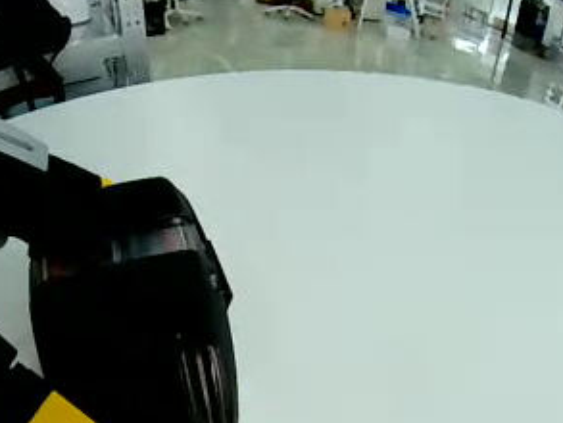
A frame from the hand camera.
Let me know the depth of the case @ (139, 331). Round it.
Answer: 8 cm
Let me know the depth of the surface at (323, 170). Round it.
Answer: 28 cm
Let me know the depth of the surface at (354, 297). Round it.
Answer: 19 cm
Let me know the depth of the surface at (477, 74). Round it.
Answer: 354 cm
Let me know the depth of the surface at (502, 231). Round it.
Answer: 25 cm
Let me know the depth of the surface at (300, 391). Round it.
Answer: 15 cm
